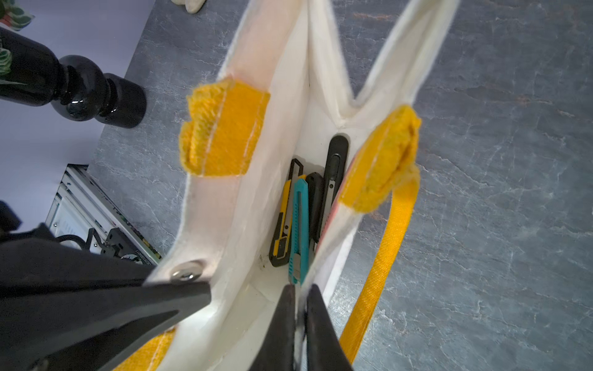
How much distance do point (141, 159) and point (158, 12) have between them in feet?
0.91

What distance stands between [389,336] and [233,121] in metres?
0.33

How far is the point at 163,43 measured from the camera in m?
0.41

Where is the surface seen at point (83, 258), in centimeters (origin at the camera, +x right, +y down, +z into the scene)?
(-9.6, 3.3, 9.3)

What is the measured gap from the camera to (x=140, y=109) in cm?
41.3

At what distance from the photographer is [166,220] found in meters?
0.40

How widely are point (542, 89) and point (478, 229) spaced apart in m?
0.16

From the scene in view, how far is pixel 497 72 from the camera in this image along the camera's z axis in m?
0.25

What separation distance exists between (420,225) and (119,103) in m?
0.54

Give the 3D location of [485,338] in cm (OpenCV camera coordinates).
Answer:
(22.4, 17.4, 24.7)

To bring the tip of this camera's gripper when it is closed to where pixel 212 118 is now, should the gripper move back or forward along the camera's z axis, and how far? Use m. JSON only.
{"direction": "back", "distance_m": 0.020}

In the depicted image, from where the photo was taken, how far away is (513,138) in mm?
242

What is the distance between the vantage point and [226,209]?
3.79 inches

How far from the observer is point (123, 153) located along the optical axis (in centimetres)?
43.9

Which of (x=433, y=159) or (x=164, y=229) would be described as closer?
(x=433, y=159)

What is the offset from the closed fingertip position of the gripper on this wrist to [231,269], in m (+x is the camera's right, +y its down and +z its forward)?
(-0.043, 0.003, 0.039)

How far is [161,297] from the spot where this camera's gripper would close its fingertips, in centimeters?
6.5

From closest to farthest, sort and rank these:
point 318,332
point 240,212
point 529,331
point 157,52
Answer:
1. point 318,332
2. point 240,212
3. point 529,331
4. point 157,52

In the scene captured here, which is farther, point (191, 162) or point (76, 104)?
point (76, 104)

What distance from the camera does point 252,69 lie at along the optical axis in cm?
7.8

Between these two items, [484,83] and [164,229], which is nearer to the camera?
[484,83]

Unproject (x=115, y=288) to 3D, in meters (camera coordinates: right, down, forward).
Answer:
(-0.081, 0.044, 0.092)

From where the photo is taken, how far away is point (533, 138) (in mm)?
237

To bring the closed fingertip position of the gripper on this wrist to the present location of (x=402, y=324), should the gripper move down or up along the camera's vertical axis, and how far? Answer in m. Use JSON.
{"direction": "down", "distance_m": 0.125}

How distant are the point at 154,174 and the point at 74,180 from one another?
24.4cm

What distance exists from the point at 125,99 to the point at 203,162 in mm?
442

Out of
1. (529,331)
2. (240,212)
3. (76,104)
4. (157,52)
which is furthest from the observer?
(157,52)
